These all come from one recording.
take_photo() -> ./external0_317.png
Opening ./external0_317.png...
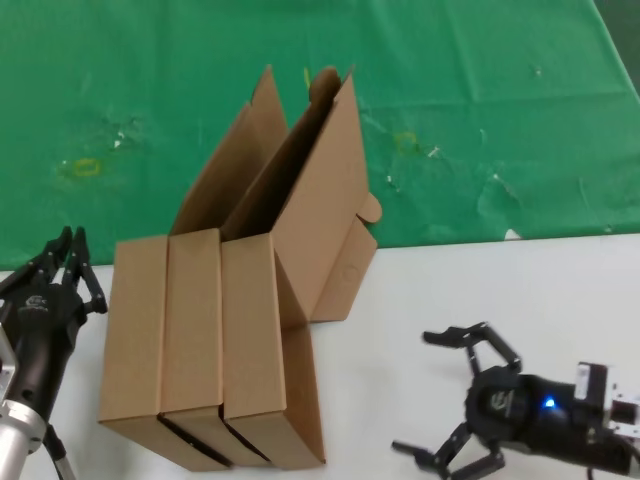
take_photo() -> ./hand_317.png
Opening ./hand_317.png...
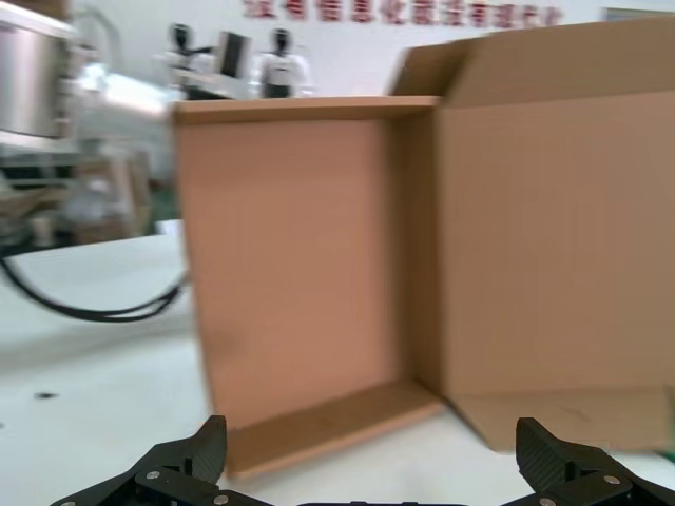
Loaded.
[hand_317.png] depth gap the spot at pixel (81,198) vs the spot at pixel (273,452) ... 141.8 cm
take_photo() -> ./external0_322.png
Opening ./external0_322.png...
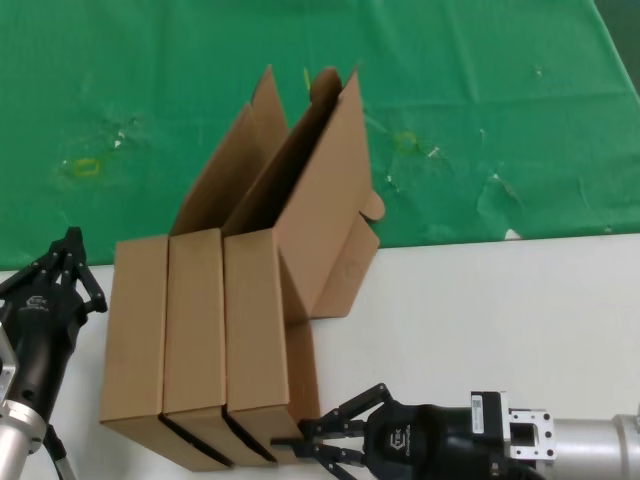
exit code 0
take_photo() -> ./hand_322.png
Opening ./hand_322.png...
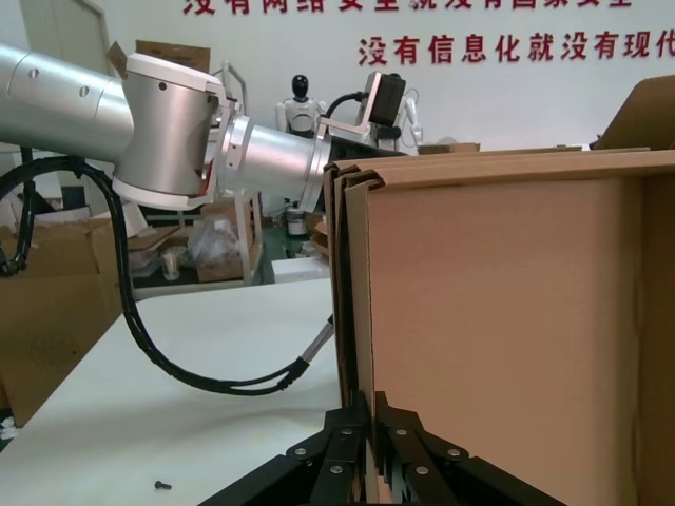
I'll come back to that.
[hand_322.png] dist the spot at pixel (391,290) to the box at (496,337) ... 6.8 cm
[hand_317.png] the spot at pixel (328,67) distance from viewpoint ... 422.9 cm
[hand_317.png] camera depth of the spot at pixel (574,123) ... 30.0 cm
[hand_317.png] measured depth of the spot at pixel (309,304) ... 32.7 cm
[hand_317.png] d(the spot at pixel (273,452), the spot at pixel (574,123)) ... 32.0 cm
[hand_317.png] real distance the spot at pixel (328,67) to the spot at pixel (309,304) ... 437.0 cm
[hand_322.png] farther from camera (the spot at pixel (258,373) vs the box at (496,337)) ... The spot at pixel (258,373)
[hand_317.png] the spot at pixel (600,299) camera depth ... 33.5 cm
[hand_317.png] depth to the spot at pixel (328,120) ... 31.1 cm
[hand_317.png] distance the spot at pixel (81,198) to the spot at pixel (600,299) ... 189.9 cm
